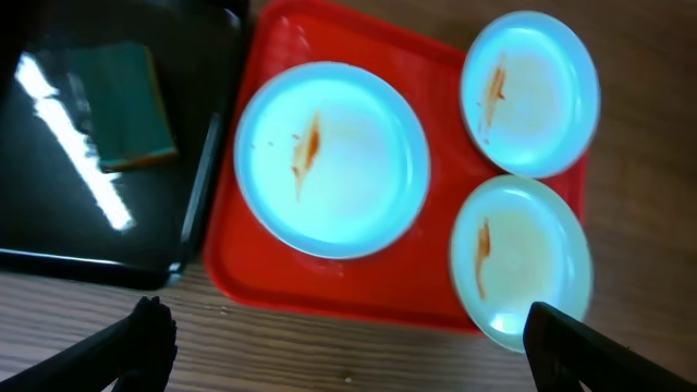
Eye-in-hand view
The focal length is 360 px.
If the camera swivels sideways, in which direction, left or right, is the green sponge lost before it is ever centred?
A: left
B: right

B

A stop to keep the green sponge from being dragged toward the gripper should go on which side of the green sponge, left or right, in the camera's view?
A: left
B: right

B

